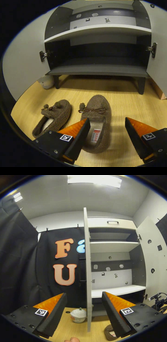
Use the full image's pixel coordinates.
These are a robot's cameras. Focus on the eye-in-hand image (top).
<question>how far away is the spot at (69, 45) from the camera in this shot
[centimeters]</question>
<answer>54.3 centimeters</answer>
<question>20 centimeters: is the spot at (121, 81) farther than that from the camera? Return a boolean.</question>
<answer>true</answer>
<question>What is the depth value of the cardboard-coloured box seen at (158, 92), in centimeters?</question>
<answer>22.1 centimeters</answer>
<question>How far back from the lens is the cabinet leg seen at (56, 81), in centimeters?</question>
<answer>42.1 centimeters</answer>
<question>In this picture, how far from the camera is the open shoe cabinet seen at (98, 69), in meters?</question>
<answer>0.279 meters</answer>
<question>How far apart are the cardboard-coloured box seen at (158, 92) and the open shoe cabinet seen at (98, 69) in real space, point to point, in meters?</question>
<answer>0.327 meters</answer>
